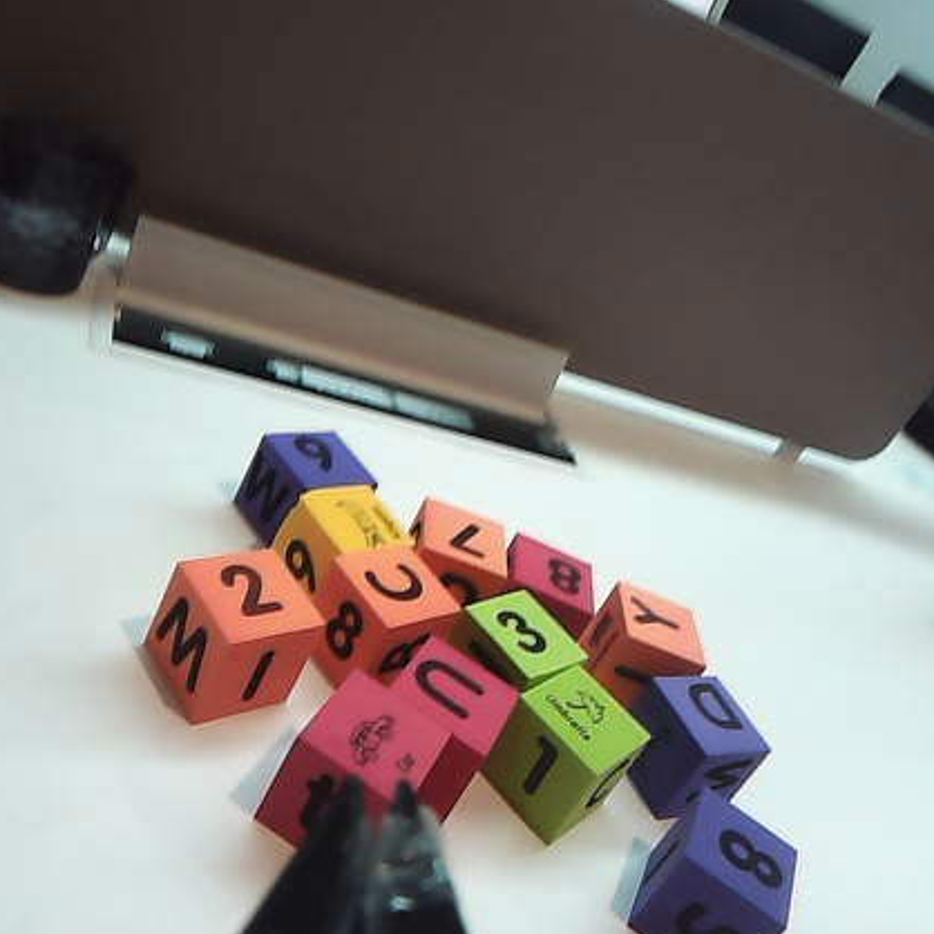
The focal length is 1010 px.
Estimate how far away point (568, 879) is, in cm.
46.0
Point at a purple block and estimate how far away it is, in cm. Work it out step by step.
Location: (704, 745)
Edges: (633, 779), (735, 706)
Size in pixels = sqrt((735 - 633)^2 + (779 - 706)^2) = 125 px
Actual size: about 6.6 cm
Distance from the camera = focal length * actual size / size in pixels = 1010 * 6.6 / 125 = 53.3 cm
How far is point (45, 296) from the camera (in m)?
0.686
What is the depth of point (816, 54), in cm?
298.4
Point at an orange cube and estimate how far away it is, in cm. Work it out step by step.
Location: (233, 635)
Edges: (148, 653), (317, 608)
Size in pixels = sqrt((317 - 148)^2 + (653 - 608)^2) = 175 px
Actual size: about 7.8 cm
Distance from the camera = focal length * actual size / size in pixels = 1010 * 7.8 / 175 = 45.0 cm
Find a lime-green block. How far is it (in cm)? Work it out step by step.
Location: (566, 747)
Edges: (509, 800), (612, 697)
Size in pixels = sqrt((612 - 509)^2 + (800 - 697)^2) = 146 px
Actual size: about 6.9 cm
Distance from the camera = focal length * actual size / size in pixels = 1010 * 6.9 / 146 = 47.7 cm
